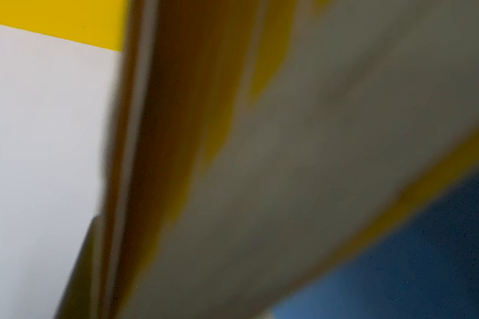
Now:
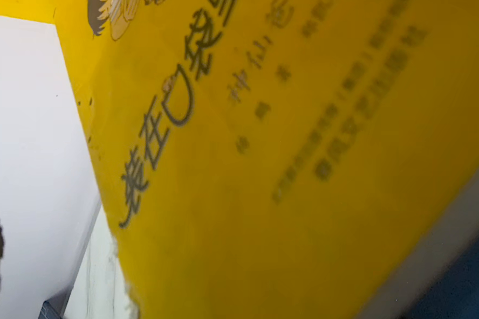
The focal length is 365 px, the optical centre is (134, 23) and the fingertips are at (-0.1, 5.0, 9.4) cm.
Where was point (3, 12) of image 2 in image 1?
[69, 36]
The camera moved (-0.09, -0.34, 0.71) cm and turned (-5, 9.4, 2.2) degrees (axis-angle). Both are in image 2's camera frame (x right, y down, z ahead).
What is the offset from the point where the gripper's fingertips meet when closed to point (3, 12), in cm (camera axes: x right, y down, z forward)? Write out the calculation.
In image 1: (69, 36)
Lens distortion: small
Without the rotation = (69, 36) rotated by (5, -9.4, -2.2) degrees = (5, 8)
Parallax in y = 8 - 12 = -4 px, too small to triangulate
Depth ~ 25.2 cm
Right of the camera = (x - centre x) * depth / focal length = (3 - 134) * 25.2 / 365 = -9.0 cm
Down from the camera = (y - centre y) * depth / focal length = (12 - 23) * 25.2 / 365 = -0.8 cm
From the fingertips = (right, down, depth) - fingertips = (-9.0, -0.8, 25.2) - (-0.1, 5.0, 9.4) = (-8.9, -5.8, 15.8) cm
Between the fingers? no
